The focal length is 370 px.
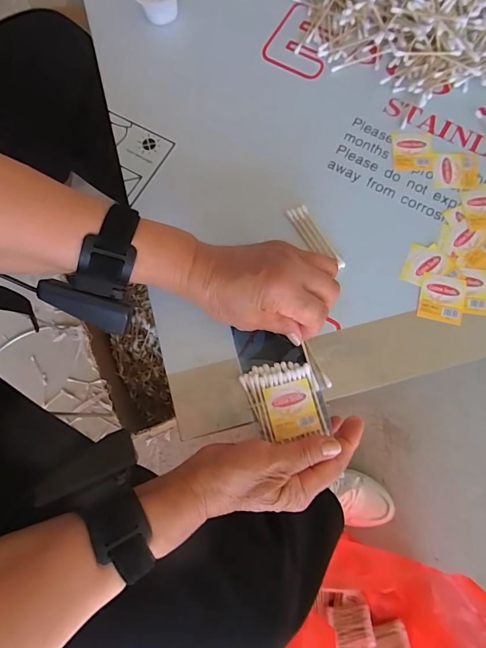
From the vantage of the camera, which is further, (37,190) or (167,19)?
(167,19)

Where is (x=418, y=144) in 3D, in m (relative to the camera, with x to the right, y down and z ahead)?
(0.176, -0.180, 0.375)

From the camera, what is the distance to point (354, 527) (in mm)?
708

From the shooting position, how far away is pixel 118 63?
44.3 cm

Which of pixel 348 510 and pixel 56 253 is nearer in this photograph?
pixel 56 253

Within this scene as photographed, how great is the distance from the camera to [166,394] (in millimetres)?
720

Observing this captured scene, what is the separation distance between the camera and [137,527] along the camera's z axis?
242mm

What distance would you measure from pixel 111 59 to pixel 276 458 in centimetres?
48.2

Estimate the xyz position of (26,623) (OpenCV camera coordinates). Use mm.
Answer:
(-118, 163, 203)

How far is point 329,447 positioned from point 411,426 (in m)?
0.555

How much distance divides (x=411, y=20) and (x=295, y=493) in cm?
46.5

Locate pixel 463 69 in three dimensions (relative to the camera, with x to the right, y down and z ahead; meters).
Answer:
(0.225, -0.259, 0.380)

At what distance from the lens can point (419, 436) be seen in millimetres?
755

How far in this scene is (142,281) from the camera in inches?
10.95

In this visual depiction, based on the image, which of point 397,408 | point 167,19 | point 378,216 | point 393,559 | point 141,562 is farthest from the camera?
point 397,408

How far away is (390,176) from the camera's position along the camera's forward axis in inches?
14.55

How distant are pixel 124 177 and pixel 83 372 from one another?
52.4 cm

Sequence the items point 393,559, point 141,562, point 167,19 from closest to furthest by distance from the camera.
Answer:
point 141,562 < point 167,19 < point 393,559

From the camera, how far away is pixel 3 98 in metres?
0.361

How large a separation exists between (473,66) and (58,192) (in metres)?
0.414

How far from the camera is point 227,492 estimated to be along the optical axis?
0.264m

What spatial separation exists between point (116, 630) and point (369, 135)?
1.527 feet

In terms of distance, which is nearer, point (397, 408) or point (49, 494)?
point (49, 494)
